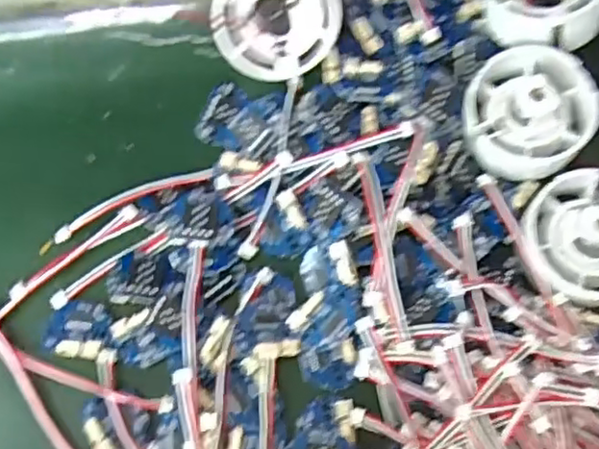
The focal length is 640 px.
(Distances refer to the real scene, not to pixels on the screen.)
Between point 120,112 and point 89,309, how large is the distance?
97 millimetres

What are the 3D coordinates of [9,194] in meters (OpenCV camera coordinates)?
(-0.136, -0.014, 0.309)

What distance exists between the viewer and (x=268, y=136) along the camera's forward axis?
0.954 ft

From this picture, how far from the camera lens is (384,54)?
308 millimetres

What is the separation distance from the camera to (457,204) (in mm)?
275

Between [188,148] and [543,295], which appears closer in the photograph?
[543,295]

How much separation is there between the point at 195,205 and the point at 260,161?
36 millimetres

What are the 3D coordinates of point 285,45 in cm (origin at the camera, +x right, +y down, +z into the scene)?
(-0.7, -8.4, 30.0)

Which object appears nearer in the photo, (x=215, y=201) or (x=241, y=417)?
(x=241, y=417)

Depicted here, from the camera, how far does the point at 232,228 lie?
28.2 cm

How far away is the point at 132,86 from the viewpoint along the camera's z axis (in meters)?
0.318

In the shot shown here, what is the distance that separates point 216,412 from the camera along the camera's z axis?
254 mm

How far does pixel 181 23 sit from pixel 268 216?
11.3 cm

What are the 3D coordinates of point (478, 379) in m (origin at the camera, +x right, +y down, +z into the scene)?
(0.068, 0.059, 0.239)

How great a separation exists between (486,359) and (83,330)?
0.547 feet

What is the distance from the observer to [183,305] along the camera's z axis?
268 millimetres

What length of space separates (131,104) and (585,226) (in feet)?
0.703

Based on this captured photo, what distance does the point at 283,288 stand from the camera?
276 mm

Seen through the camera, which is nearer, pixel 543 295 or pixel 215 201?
pixel 543 295

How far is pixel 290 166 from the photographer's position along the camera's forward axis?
286mm

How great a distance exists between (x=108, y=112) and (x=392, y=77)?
0.138 meters
